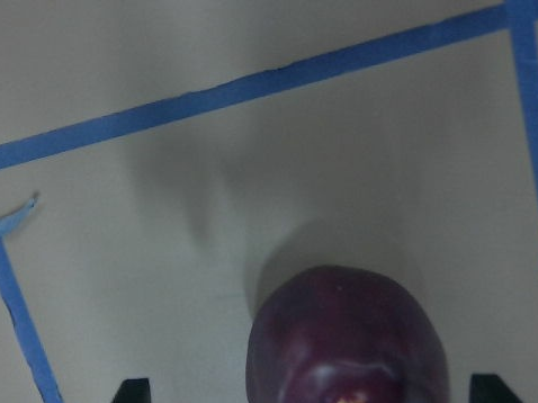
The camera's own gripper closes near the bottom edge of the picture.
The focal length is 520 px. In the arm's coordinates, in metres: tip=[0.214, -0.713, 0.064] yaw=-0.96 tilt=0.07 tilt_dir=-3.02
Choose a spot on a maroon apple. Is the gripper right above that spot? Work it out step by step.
Maroon apple: pixel (347, 375)
Going straight down, the gripper lands at: (305, 369)
Error right in the picture ≈ 0.013 m
Error up in the picture ≈ -0.001 m
Picture right, in the arm's axes = (cos(yaw), sin(yaw)) = (cos(-0.96), sin(-0.96)) = (0.574, -0.819)
Picture up, in the arm's axes = (-sin(yaw), cos(yaw)) = (0.819, 0.574)
Move = error right × picture right + error up × picture up = 0.013 × (0.574, -0.819) + (-0.001) × (0.819, 0.574) = (0.007, -0.011) m
Goal = tip + move = (0.214, -0.713) + (0.007, -0.011) = (0.221, -0.724) m
Distance to move = √(0.007² + (-0.011)²) = 0.013 m
Lined up (within 0.02 m)? 0.013 < 0.02, so yes
